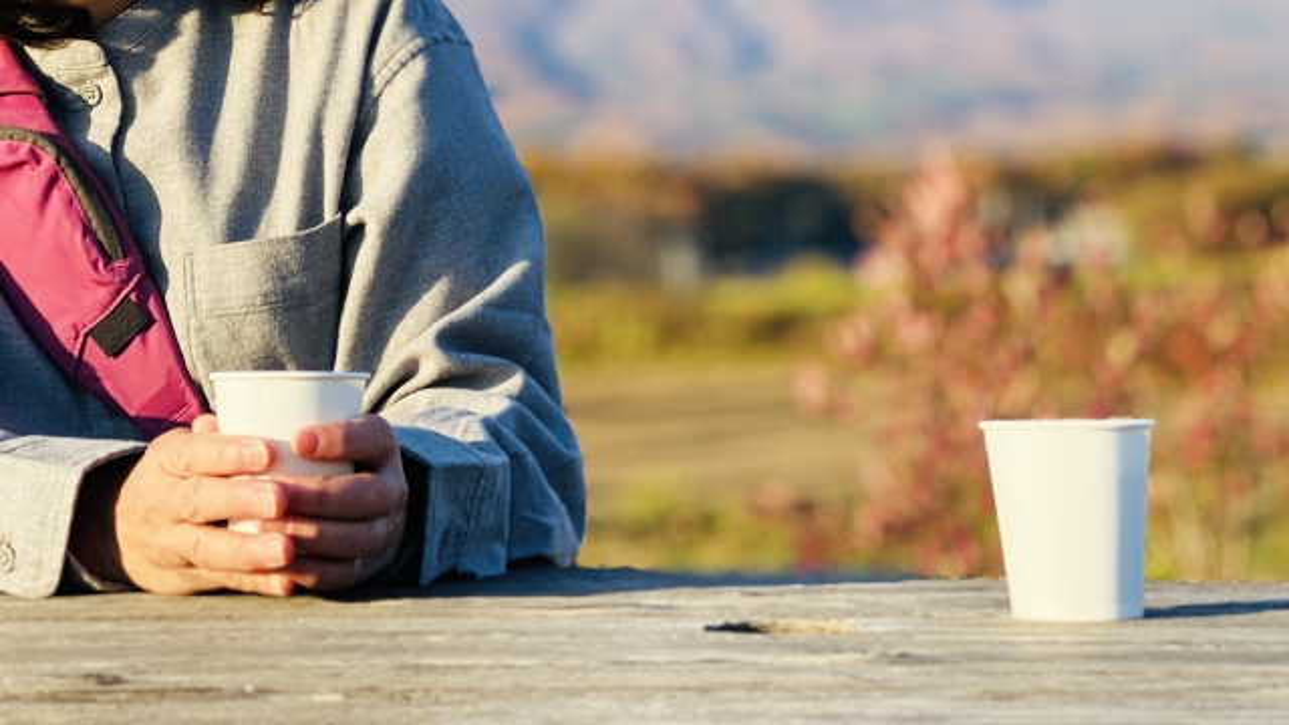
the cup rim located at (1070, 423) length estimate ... 0.08 m
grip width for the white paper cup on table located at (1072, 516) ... 0.06 m
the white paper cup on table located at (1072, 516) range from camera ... 1.26 m
